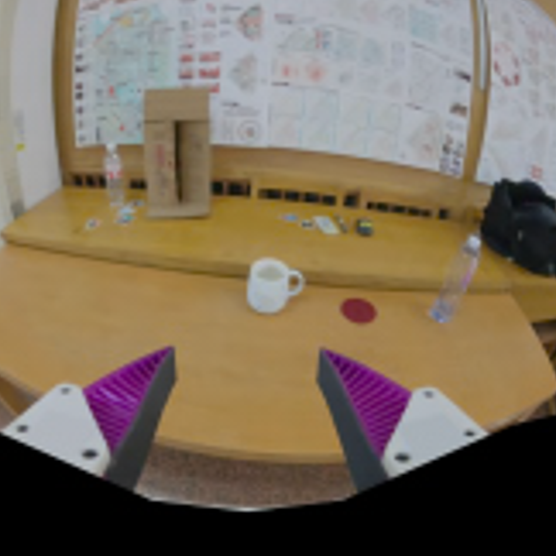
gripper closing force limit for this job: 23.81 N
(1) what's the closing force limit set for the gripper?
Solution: 23.81 N
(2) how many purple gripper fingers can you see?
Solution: two of them
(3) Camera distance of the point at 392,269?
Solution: 787 mm
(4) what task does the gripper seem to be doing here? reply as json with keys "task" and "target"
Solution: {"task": "probably moving the mug, maybe onto the red coaster", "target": "white mug"}
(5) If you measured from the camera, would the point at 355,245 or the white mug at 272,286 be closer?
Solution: the white mug at 272,286
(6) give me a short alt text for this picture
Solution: a two-fingered gripper reaches over a wooden desk with a mug, a red disc and a bottle, with posters on the wall behind.
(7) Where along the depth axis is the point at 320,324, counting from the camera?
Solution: 662 mm
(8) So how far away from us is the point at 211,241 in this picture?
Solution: 805 mm
